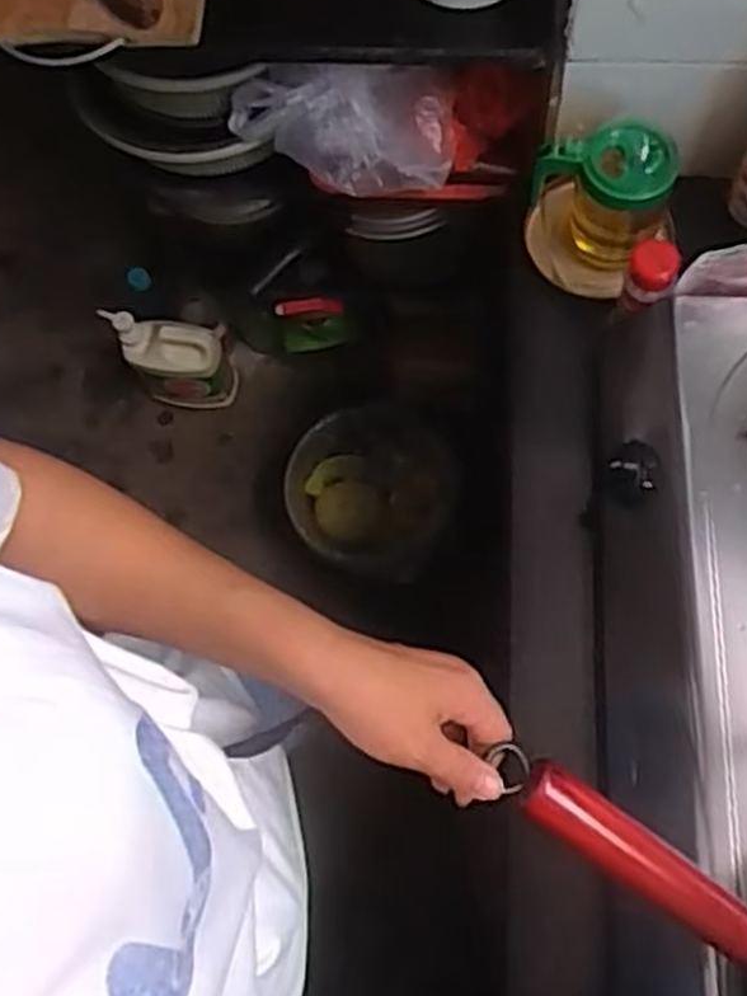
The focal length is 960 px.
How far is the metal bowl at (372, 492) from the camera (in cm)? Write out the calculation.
Edge pixels: (283, 487), (461, 487)
True span ≈ 26.6 cm
Apparent span = 461 - 283 = 178 px
Distance = focal length · true span / apparent span = 960 · 26.6 / 178 = 143.5 cm
